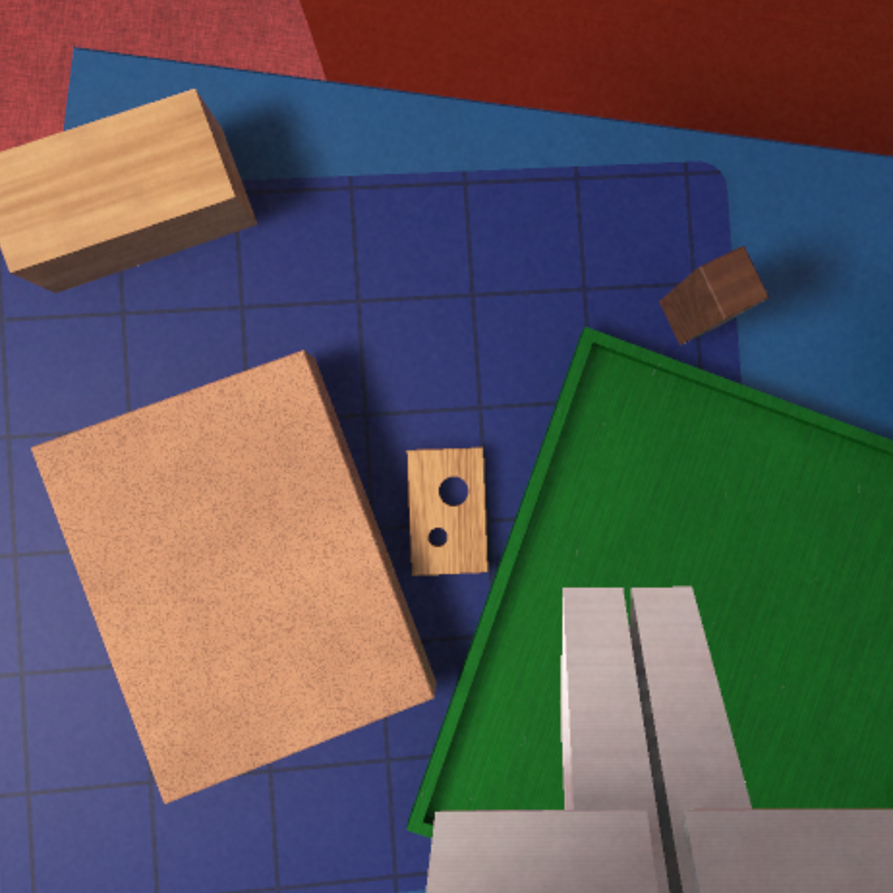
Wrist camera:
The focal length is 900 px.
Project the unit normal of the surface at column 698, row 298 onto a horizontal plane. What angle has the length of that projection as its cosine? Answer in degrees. 0 deg
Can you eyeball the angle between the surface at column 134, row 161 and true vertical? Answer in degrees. 90 deg
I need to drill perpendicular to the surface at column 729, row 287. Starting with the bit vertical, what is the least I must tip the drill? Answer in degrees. 0 deg
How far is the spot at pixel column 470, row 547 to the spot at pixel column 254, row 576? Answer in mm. 103mm
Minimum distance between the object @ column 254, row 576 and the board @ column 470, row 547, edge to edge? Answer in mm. 8mm
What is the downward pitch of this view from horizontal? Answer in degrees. 88 deg
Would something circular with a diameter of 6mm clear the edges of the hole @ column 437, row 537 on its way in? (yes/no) Yes
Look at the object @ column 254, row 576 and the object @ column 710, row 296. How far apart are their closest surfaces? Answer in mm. 175mm
